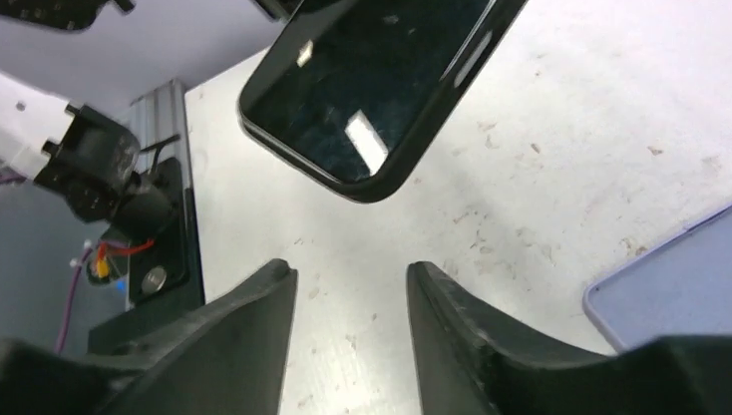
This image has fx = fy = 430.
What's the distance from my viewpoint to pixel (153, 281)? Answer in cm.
About 44.6 centimeters.
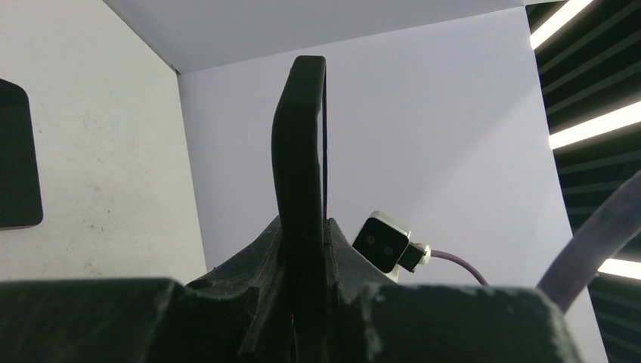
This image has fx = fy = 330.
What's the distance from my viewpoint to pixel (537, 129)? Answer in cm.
About 82.2 centimeters.
